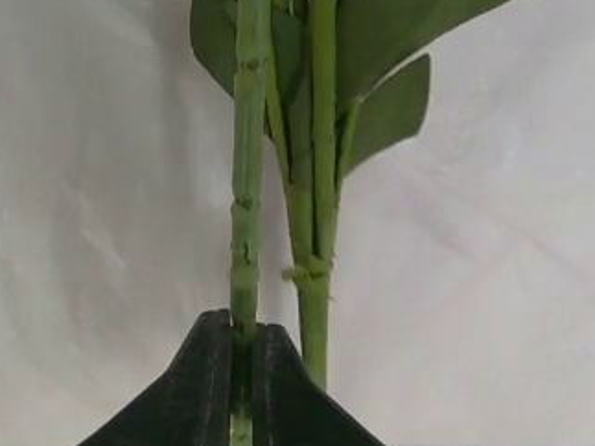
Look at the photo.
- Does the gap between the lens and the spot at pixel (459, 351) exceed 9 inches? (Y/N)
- N
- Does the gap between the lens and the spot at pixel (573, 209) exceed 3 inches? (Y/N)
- Y
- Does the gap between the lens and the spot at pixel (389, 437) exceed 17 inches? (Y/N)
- N
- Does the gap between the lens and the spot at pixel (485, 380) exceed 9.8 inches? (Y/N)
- N
